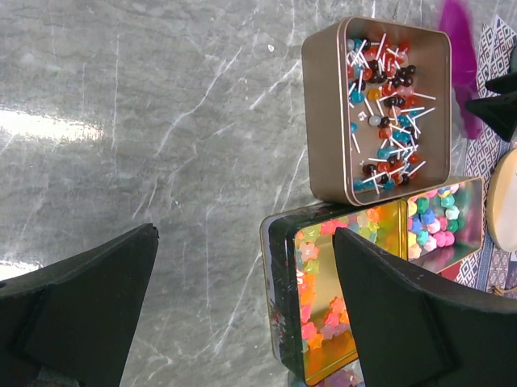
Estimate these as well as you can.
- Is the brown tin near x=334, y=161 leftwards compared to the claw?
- No.
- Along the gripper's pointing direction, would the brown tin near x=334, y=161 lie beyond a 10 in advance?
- No.
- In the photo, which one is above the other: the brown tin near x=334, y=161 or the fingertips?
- The brown tin near x=334, y=161.
